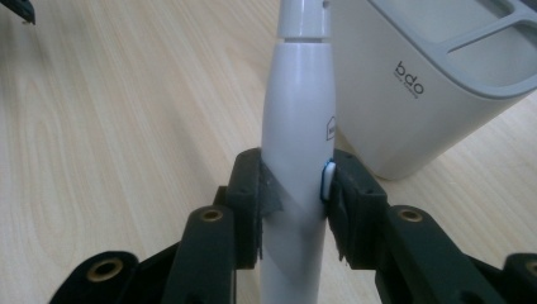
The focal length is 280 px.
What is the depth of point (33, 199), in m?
0.200
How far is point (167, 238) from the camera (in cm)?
19.3
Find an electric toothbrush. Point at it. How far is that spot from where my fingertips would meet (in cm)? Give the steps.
Where the fingertips would meet: at (289, 167), depth ≈ 11.2 cm
Electric toothbrush: at (299, 114), depth ≈ 8.3 cm
Forward = object depth - fingertip depth = 8.3 - 11.2 = -2.9 cm
Right of the fingertips ≈ 0.1 cm
Down from the fingertips ≈ -1.8 cm
Distance = √(forward² + right² + down²) = √((-2.9)² + 0.1² + (-1.8)²) = 3.4 cm
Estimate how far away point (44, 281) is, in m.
0.178
